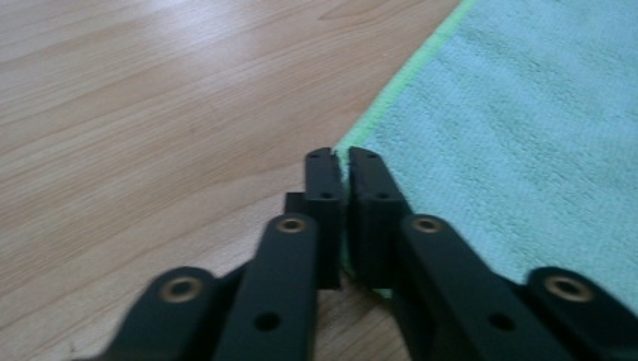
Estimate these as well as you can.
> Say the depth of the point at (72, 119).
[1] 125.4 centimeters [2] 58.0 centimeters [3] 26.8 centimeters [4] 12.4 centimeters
[4]
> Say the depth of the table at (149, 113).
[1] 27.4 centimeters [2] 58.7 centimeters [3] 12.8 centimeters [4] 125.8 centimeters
[3]
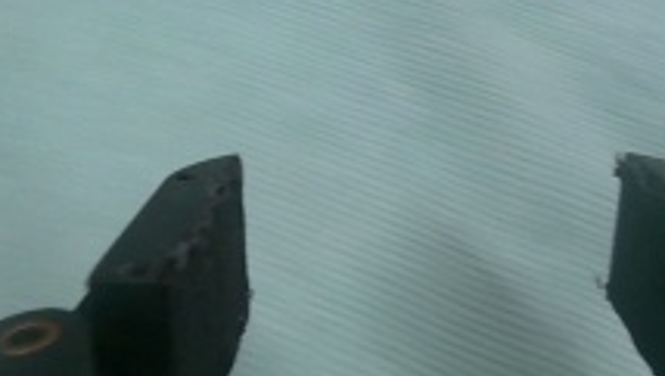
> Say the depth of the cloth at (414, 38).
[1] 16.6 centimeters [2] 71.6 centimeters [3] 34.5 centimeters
[1]
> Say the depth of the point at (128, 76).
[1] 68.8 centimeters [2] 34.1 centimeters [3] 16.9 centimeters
[3]
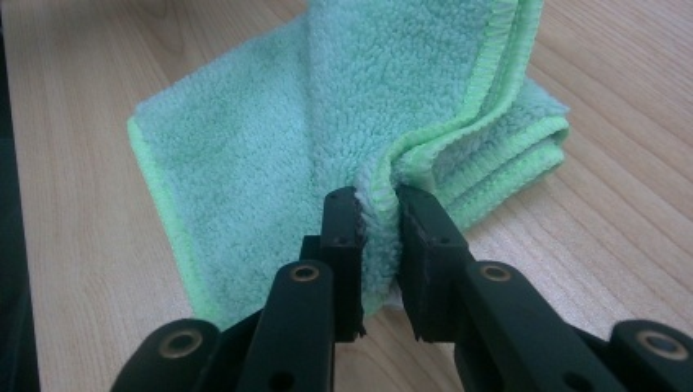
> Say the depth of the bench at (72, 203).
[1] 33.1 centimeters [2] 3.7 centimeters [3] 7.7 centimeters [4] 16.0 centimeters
[4]
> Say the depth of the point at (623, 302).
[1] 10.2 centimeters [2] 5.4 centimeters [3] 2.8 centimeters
[1]
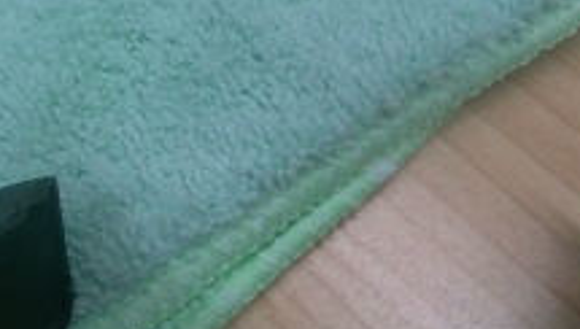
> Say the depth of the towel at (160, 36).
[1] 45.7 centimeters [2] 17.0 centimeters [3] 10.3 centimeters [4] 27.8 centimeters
[3]
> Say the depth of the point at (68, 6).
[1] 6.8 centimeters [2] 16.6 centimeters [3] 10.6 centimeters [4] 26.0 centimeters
[3]
